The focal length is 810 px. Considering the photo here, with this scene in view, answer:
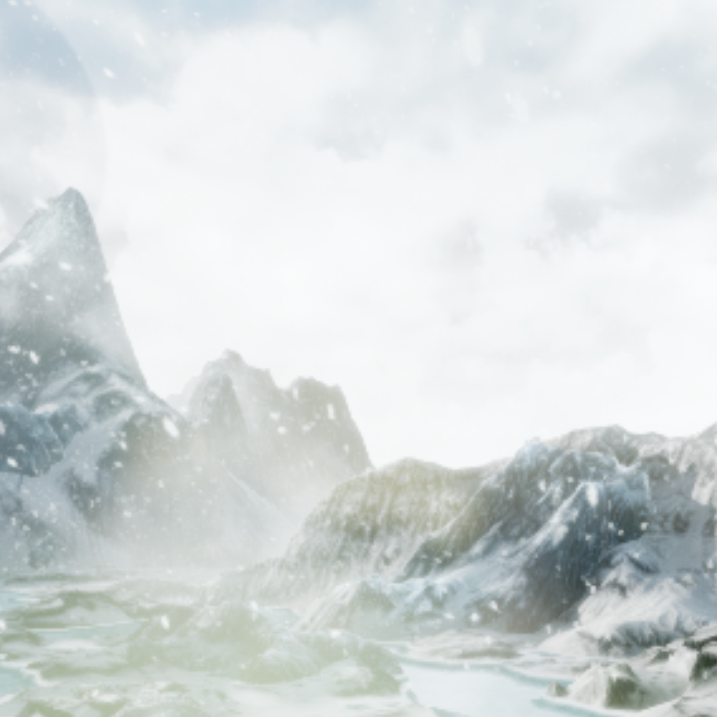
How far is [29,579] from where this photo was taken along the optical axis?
34.2 metres

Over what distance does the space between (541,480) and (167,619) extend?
12.8 m

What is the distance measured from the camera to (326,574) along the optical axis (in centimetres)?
2686

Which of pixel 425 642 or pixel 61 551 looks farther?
pixel 61 551

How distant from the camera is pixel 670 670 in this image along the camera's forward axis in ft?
37.0

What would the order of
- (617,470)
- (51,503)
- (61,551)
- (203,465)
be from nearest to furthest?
(617,470) → (61,551) → (51,503) → (203,465)

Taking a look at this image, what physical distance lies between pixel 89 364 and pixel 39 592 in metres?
33.4

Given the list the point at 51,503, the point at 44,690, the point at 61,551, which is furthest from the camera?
the point at 51,503

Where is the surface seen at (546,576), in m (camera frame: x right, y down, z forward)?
(4.58, 5.39, 19.33)

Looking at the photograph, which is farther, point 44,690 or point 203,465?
point 203,465

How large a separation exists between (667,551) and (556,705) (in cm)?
985

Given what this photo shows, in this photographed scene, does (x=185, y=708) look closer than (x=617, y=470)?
Yes

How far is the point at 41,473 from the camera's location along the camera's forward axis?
156 feet

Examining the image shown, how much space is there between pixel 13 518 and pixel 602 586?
34.7m

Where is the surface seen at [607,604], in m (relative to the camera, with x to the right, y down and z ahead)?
(5.75, 5.75, 18.28)

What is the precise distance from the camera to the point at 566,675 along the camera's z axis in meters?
13.3

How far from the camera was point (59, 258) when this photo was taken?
73.1 m

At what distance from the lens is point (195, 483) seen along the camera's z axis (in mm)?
50321

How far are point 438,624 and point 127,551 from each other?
29966 mm

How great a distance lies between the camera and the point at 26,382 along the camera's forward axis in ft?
201

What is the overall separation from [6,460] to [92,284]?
2969cm

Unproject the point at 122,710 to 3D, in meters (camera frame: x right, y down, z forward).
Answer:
(-2.73, 4.05, 8.57)

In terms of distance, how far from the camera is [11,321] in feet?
219
